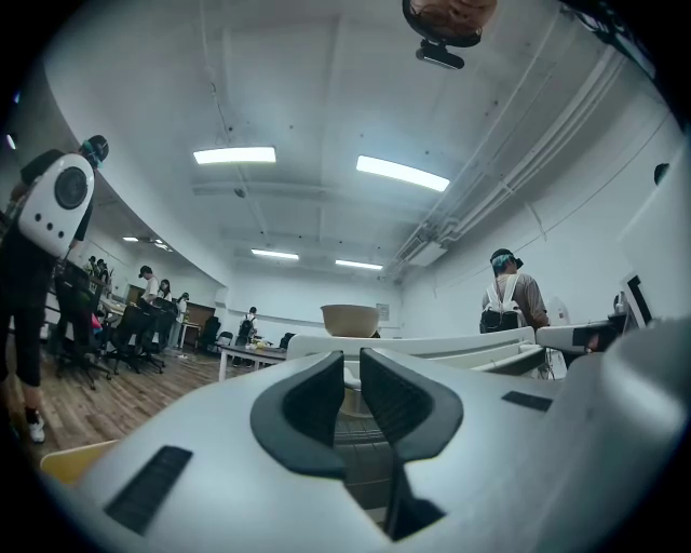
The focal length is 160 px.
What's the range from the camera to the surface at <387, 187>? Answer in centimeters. 273.2 cm
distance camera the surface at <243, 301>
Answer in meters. 4.367 m
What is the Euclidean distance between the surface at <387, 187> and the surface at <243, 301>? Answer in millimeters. 4856 mm
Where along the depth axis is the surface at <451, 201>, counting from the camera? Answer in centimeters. 259.6 cm
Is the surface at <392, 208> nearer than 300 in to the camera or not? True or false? True
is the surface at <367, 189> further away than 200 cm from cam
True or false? True
